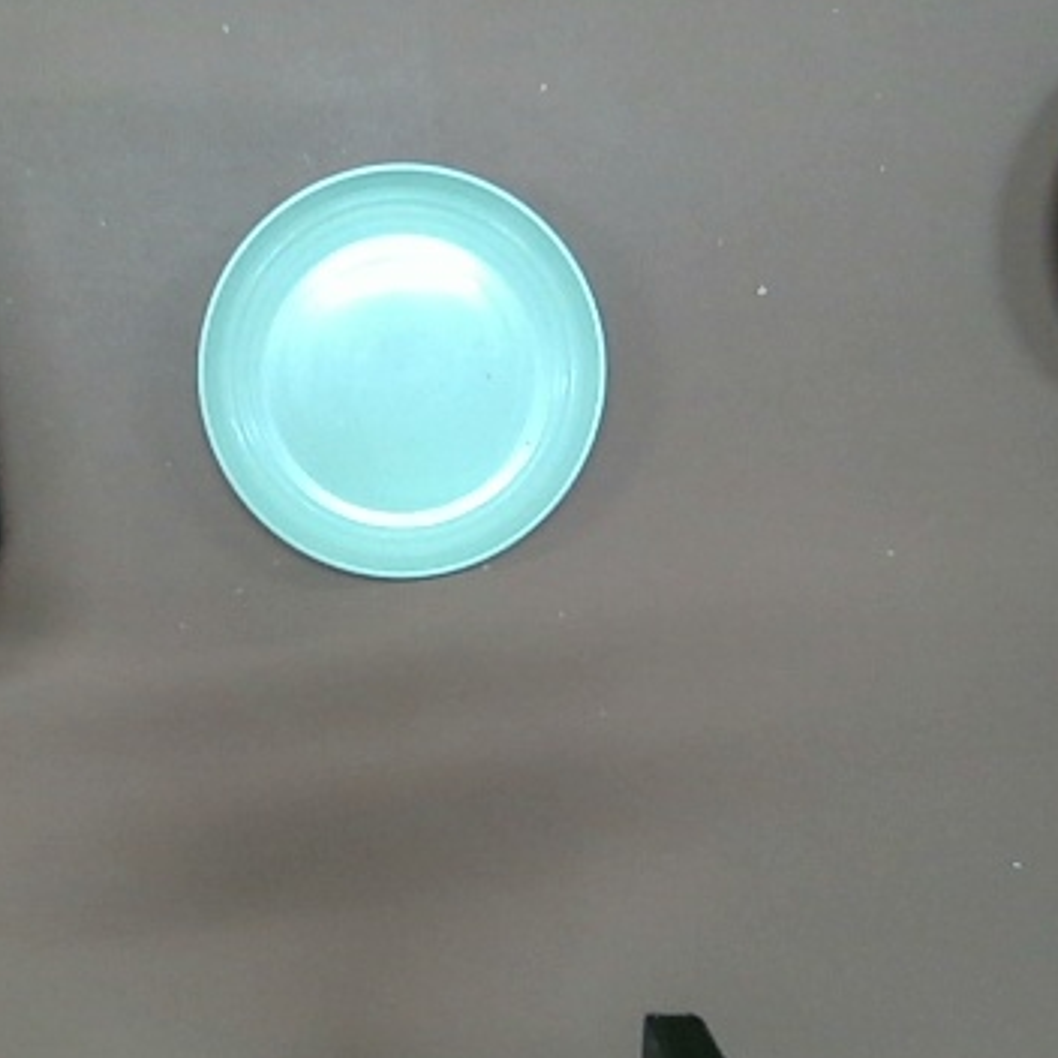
<question>What's the plate at (404,347)'s width? No need to be exact. Reply in plain English.</question>
<answer>Side to side, the width of the plate at (404,347) is about 20 cm.</answer>
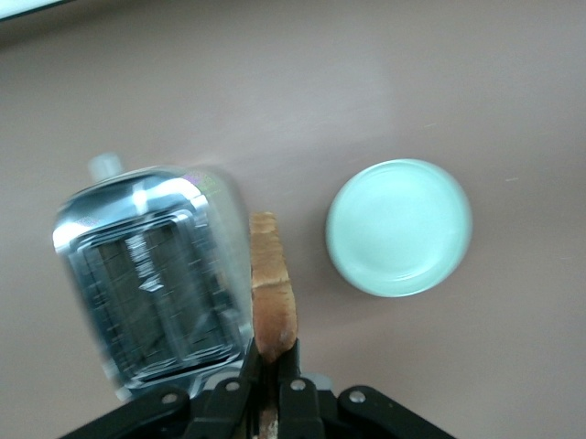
<question>What's the mint-green plate's width? No need to be exact. Reply in plain English.</question>
<answer>Side to side, the width of the mint-green plate is about 22 cm.</answer>
